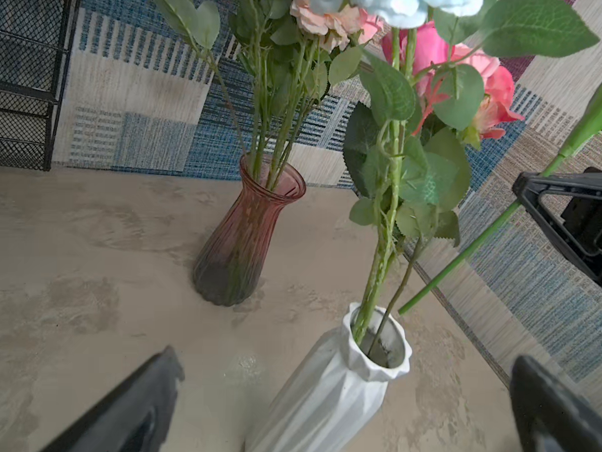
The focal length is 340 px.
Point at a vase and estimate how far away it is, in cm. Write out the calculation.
Position in the image: (328, 400)
Edges: (287, 381), (355, 434)
Apparent size = √((355 − 287)² + (434 − 381)²) = 86 px
Actual size ≈ 7.8 cm
Depth = focal length × actual size ÷ apparent size = 340 × 7.8 ÷ 86 = 30.8 cm
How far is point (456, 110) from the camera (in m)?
0.208
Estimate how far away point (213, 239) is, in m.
0.510
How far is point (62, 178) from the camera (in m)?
0.555
